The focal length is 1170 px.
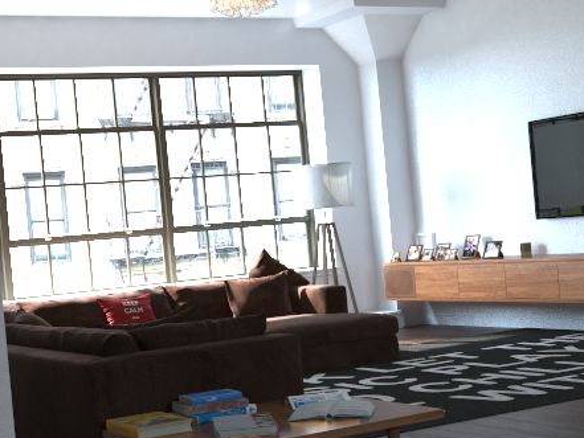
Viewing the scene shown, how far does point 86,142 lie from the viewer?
407 inches

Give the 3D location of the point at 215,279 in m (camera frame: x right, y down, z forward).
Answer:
(-0.70, 0.55, 10.62)

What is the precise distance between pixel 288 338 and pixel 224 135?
5919 millimetres

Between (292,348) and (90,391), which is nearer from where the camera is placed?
(90,391)

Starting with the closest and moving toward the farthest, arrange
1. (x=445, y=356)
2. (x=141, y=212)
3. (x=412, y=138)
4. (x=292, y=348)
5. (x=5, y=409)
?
(x=5, y=409), (x=292, y=348), (x=445, y=356), (x=141, y=212), (x=412, y=138)

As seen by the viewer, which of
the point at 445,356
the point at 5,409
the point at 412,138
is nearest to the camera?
the point at 5,409

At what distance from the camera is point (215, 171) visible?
1099 centimetres

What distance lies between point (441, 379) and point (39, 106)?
4617 millimetres

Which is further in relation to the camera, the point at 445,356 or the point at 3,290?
the point at 3,290

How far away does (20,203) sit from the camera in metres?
9.97

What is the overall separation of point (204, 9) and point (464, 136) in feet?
8.49

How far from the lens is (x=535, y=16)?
9.85 m

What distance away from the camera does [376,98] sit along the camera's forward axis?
11266mm

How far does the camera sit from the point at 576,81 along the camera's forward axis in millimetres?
9513

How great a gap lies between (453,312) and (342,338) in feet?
9.37

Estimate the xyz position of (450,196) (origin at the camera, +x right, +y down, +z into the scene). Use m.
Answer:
(1.45, -0.20, 10.91)

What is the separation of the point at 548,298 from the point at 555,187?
97 cm

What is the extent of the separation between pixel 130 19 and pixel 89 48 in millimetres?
484

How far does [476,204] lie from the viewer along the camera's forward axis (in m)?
10.6

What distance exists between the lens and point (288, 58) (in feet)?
36.3

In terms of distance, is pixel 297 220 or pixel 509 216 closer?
pixel 509 216

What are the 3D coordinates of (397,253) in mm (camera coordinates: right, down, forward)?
(982, 323, 11014)

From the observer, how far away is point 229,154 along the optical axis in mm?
11085
